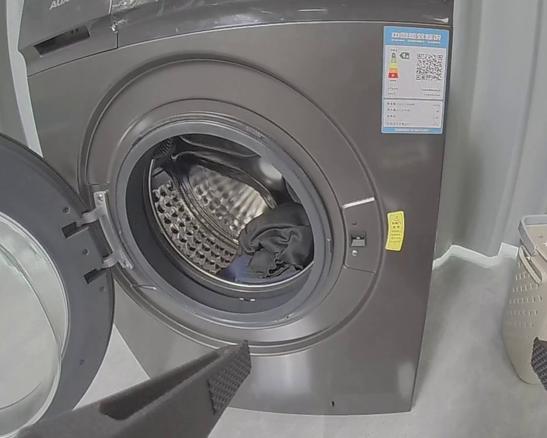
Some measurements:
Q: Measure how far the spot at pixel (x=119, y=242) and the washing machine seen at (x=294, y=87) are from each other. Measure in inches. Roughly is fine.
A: 15in.
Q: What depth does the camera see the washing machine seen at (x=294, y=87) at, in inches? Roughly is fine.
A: 12in.
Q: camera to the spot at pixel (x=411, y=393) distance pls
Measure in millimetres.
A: 504mm.
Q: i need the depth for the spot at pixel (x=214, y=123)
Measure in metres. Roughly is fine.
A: 0.35m.
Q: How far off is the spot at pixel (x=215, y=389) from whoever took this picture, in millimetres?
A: 91mm.
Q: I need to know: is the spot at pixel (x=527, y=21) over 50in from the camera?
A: No.
